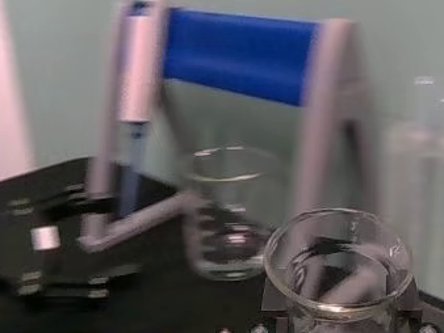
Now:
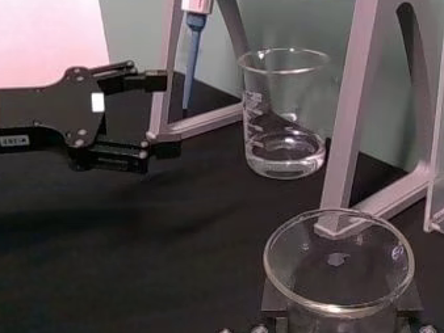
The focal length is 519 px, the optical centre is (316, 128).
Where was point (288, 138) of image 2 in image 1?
[235, 235]
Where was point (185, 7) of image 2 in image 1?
[125, 114]
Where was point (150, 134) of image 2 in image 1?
[86, 239]
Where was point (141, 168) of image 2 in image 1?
[96, 306]
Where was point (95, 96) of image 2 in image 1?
[46, 230]
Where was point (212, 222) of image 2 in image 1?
out of view
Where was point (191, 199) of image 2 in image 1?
[139, 315]
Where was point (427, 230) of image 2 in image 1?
hidden
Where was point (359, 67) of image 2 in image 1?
[311, 184]
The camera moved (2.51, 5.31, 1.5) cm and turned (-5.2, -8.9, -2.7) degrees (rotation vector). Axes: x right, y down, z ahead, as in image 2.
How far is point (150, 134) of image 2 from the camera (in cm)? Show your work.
Match in image 1: (86, 239)
Lens distortion: small
Corrected for the turn = (86, 239) rotated by (5.2, 8.9, 2.7) degrees = (176, 178)
Shift in y = 178 - 134 = 44 px
Pixels from centre = 178 - 128 = 50 px
Depth = (focal length * move down - pixels from centre * move ahead) / shift = (519 * 5.31 - 50 * 1.5) / 44 = (2755.89 - 75) / 44 = 2680.89 / 44 = 60.9 cm
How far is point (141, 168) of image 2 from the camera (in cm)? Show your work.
Match in image 1: (96, 306)
Lens distortion: small
Corrected for the turn = (96, 306) rotated by (5.2, 8.9, 2.7) degrees = (184, 239)
Shift in y = 239 - 168 = 71 px
Pixels from centre = 239 - 128 = 111 px
Depth = (focal length * move down - pixels from centre * move ahead) / shift = (519 * 5.31 - 111 * 1.5) / 71 = (2755.89 - 166.5) / 71 = 2589.39 / 71 = 36.5 cm
